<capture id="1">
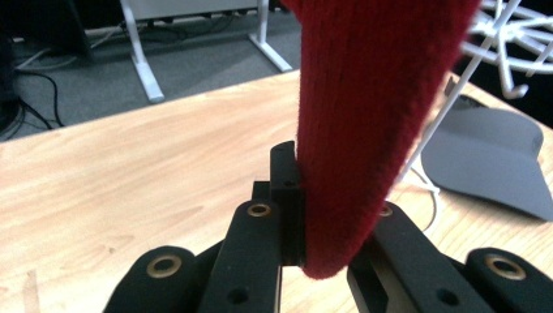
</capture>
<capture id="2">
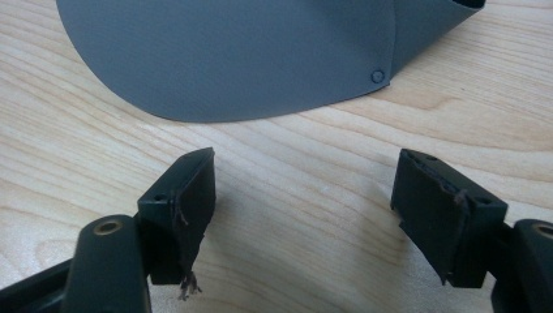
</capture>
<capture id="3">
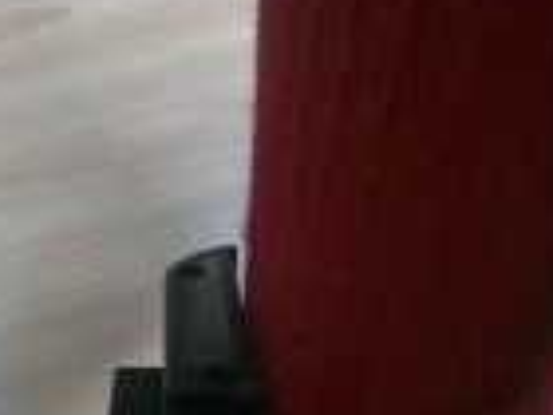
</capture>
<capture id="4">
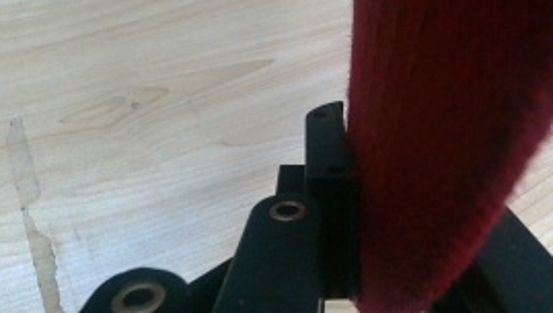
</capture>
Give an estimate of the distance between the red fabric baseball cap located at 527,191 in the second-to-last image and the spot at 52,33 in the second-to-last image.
Around 0.225 m.
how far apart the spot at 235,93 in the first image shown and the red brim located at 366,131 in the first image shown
Around 0.423 m.
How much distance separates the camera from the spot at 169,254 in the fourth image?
Around 0.224 m.
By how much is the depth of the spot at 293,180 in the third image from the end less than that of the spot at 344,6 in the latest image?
0.220 m.
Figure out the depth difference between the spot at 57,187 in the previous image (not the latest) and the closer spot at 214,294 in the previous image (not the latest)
Around 0.111 m.
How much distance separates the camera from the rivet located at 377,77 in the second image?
Around 0.130 m.
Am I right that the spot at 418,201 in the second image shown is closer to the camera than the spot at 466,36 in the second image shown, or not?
Yes.
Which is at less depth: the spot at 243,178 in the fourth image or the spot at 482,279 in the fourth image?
The spot at 482,279 in the fourth image.
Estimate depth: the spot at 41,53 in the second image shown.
Around 0.150 m.
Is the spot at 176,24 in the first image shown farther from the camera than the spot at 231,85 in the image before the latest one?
Yes.
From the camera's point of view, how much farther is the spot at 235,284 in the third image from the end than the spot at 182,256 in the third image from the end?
Around 0.030 m.
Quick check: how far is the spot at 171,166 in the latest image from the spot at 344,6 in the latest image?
Around 0.183 m.
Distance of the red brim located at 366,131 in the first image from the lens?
Around 0.053 m.
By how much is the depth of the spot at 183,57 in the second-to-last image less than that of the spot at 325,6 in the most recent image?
0.071 m.
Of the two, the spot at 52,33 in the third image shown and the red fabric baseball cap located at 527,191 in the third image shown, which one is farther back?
The spot at 52,33 in the third image shown.
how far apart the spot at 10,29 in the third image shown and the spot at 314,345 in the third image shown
Around 0.203 m.
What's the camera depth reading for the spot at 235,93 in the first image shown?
Around 0.457 m.
